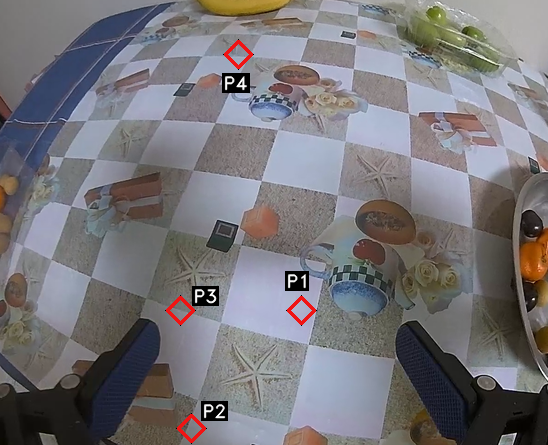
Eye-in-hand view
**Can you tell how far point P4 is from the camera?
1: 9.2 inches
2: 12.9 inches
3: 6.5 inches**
2

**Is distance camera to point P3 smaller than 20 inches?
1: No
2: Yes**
2

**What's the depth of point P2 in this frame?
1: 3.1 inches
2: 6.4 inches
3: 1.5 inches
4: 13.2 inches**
2

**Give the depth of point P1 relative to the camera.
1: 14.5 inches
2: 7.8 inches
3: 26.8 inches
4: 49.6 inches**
2

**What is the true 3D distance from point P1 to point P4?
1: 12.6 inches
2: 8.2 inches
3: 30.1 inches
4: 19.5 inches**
1

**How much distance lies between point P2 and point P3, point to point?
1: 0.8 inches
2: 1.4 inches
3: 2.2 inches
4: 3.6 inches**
4

